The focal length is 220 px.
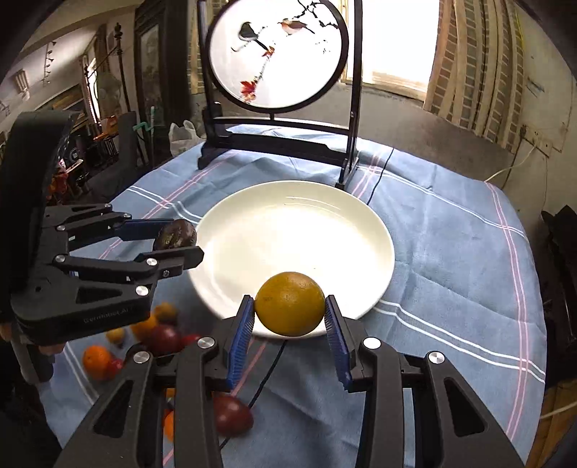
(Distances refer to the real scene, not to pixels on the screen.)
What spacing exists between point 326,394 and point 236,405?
83 millimetres

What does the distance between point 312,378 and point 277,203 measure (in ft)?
0.849

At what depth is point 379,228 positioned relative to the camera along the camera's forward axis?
0.281 meters

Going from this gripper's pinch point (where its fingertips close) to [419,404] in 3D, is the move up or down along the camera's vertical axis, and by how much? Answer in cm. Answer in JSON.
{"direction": "down", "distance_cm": 1.9}

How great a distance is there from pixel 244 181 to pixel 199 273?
243 mm

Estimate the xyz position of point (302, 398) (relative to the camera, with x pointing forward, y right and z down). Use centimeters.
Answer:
(16.4, 1.1, 13.7)

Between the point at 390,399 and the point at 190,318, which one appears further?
the point at 190,318

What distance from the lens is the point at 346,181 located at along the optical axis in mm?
383

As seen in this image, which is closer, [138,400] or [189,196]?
[138,400]

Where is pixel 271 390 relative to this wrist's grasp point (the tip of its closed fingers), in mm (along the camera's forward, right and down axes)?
(46, -19, 99)

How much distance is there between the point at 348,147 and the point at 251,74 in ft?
0.811

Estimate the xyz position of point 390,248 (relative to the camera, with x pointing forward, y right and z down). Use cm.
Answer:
(25.1, 12.2, 0.3)

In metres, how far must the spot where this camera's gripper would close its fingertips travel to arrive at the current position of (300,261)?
0.150

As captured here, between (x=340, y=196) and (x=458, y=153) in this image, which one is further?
(x=458, y=153)

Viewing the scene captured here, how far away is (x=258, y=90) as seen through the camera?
0.369 metres

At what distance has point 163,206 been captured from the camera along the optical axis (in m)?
0.379

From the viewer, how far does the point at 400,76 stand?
2.259 feet

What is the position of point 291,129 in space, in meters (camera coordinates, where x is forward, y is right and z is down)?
(0.606, 0.004, -0.350)

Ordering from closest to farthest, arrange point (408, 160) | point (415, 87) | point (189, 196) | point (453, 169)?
point (189, 196) < point (408, 160) < point (415, 87) < point (453, 169)

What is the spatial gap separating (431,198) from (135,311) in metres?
0.487

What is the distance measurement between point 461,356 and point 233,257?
314 mm

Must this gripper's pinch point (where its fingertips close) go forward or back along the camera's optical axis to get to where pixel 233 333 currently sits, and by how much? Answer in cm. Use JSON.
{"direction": "back", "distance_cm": 4.6}

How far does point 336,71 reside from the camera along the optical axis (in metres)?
0.294

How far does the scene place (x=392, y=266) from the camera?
23.1 centimetres

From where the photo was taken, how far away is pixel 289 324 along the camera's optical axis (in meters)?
0.113

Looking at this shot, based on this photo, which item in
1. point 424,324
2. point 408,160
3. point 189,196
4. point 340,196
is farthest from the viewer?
point 408,160

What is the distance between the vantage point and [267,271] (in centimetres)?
26.8
